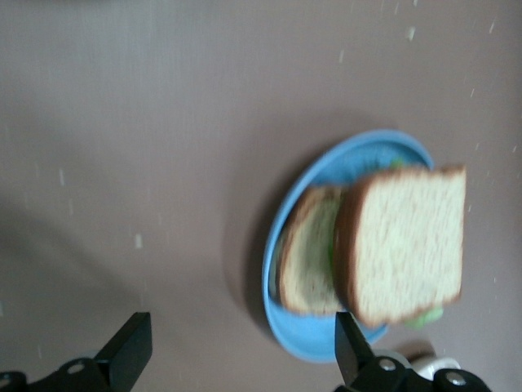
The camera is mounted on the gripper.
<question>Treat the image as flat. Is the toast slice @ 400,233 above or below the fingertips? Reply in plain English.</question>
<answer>In the image, the toast slice @ 400,233 is above the fingertips.</answer>
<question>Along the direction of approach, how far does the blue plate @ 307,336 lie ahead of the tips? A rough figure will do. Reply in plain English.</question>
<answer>Still 95 mm.</answer>
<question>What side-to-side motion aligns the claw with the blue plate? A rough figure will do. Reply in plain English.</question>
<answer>Roughly 47 mm right for the blue plate.</answer>
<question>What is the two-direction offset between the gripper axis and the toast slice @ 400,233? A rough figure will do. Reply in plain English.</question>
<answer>Correction is 108 mm right and 33 mm up.</answer>
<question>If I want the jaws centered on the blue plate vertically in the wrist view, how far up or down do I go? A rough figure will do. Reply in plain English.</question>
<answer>Jog 62 mm down.</answer>
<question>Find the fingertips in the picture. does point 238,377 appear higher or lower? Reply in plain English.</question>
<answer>Point 238,377 is lower in the picture.</answer>
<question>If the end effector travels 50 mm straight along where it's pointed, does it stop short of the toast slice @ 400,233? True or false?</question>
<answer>true</answer>
